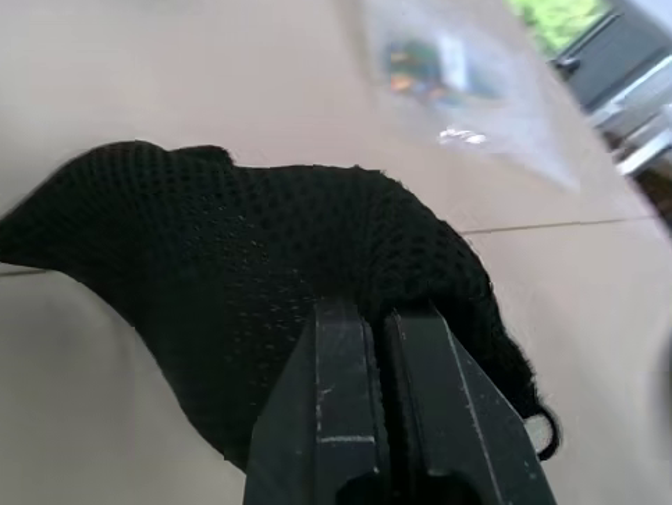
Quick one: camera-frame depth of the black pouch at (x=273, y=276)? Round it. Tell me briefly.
About 0.11 m from the camera.
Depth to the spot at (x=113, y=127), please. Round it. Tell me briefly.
Estimated at 0.22 m.
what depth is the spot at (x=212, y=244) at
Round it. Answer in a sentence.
It's roughly 0.12 m from the lens.
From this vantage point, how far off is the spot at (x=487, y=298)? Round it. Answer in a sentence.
I'd estimate 0.10 m.
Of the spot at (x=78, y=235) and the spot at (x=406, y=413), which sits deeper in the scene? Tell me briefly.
Looks like the spot at (x=78, y=235).
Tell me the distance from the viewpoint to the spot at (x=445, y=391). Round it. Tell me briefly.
About 0.07 m.
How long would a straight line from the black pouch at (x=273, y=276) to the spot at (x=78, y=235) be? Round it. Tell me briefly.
About 0.07 m.
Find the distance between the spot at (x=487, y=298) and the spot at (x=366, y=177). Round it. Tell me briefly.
approx 0.04 m
